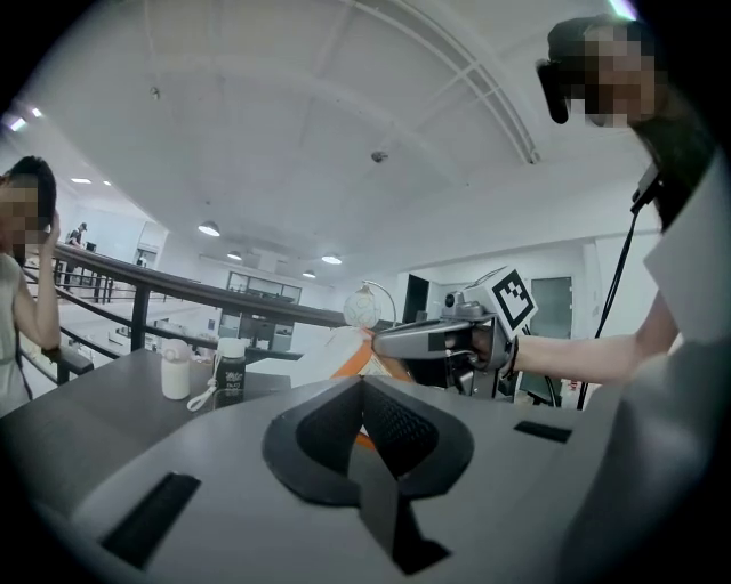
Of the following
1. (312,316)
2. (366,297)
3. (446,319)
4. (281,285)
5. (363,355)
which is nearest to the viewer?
(363,355)

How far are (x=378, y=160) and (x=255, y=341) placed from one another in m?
6.34

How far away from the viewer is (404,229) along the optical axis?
3.79 meters

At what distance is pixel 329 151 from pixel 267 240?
3632mm

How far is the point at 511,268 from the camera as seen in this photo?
160 mm

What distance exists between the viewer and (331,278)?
6193 mm

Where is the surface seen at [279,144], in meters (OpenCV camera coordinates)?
(-1.379, -2.476, 2.161)

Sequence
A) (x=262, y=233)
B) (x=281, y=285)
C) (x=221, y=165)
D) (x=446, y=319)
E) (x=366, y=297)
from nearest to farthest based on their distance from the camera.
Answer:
(x=446, y=319) → (x=366, y=297) → (x=221, y=165) → (x=262, y=233) → (x=281, y=285)

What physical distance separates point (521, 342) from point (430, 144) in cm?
307.7

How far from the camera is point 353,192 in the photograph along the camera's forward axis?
3.19m

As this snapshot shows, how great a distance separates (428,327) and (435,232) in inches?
136.96

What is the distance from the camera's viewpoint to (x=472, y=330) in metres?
0.16

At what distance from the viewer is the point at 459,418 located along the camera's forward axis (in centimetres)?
5.5

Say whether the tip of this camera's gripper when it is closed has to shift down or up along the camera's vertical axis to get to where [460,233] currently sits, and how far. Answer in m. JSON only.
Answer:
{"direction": "up", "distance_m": 1.103}

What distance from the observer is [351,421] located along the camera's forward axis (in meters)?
0.09

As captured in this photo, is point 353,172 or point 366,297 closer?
point 366,297

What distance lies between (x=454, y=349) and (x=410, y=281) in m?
4.42

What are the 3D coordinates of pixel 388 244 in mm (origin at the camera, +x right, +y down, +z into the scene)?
(666, -1241, 4267)

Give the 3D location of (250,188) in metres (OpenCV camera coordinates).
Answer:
(-2.432, -2.282, 3.030)

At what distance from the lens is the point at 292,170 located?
2702mm

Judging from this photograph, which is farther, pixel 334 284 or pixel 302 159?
pixel 334 284

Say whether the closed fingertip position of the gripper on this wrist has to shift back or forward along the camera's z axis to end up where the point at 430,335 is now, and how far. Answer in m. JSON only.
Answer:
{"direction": "forward", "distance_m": 0.052}

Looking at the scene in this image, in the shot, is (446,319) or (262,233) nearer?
(446,319)

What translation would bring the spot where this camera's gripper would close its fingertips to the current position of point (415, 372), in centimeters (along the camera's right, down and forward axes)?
(5.5, 4.2, 8.2)

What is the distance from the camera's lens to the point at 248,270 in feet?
18.16

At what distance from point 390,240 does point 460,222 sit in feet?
6.12

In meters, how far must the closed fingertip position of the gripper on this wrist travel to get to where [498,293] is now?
0.15
